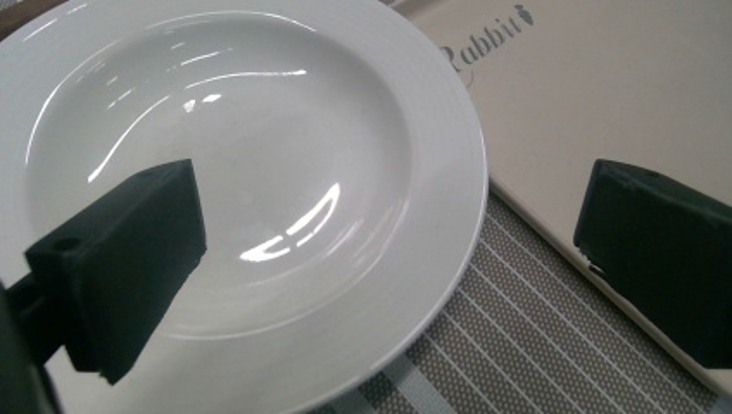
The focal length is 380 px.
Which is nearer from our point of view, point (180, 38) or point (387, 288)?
point (387, 288)

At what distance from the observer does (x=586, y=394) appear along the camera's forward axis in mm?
149

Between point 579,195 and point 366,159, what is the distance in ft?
0.35

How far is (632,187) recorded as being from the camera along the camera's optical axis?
72 millimetres

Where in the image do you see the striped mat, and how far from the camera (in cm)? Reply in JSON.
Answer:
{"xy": [518, 345], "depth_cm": 15.6}

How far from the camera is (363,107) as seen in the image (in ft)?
0.61

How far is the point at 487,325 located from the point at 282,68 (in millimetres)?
161

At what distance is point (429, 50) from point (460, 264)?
107 mm

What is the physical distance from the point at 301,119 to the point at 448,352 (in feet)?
0.42

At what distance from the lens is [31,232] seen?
13.5 cm

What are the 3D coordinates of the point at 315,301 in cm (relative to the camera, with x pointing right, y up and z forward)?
(-1.9, -3.4, 13.6)

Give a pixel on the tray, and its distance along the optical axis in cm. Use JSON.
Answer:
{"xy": [603, 94], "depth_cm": 21.8}

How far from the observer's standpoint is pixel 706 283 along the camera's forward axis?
0.06 m

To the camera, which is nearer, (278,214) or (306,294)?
(306,294)

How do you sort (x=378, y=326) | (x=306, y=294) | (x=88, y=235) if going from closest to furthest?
(x=88, y=235) → (x=378, y=326) → (x=306, y=294)

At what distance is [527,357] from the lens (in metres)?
0.15

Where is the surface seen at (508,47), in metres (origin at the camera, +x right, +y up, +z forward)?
(0.088, 0.099, 0.230)

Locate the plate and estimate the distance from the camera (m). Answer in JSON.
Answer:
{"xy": [258, 173], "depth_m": 0.175}

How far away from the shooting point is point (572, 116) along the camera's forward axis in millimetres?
208

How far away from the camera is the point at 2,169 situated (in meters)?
0.14
